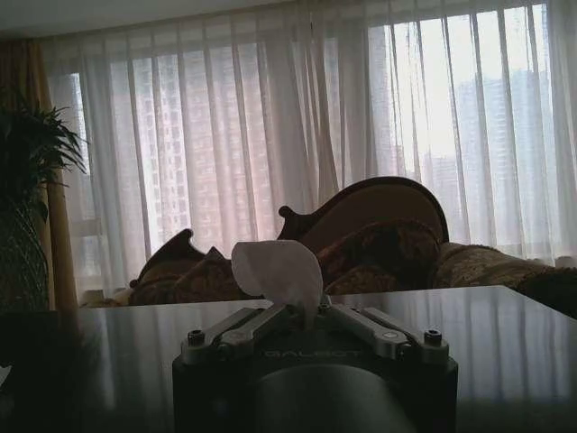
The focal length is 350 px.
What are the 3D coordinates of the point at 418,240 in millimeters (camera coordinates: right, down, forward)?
(576, 92, 1502)

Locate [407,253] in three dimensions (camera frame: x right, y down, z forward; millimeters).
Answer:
(519, 144, 1481)

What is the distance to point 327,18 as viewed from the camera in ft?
7.854

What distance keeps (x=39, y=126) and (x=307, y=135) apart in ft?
5.189

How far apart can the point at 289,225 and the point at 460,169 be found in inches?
50.28

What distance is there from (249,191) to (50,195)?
1431mm

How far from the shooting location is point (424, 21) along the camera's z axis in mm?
2325

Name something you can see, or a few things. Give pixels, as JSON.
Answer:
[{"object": "white paper wad", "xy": [278, 271]}]

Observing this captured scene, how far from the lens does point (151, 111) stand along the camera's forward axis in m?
2.517

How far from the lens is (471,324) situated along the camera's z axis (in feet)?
1.300

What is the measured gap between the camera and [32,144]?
1.859 m

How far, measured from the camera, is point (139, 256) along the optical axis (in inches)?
100.95

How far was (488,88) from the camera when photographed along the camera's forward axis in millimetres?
2284

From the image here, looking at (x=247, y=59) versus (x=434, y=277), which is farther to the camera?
(x=247, y=59)

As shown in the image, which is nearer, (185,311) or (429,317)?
(429,317)

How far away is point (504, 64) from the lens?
227.2cm

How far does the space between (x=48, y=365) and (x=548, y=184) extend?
2.787m

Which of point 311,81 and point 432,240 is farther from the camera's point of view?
point 311,81
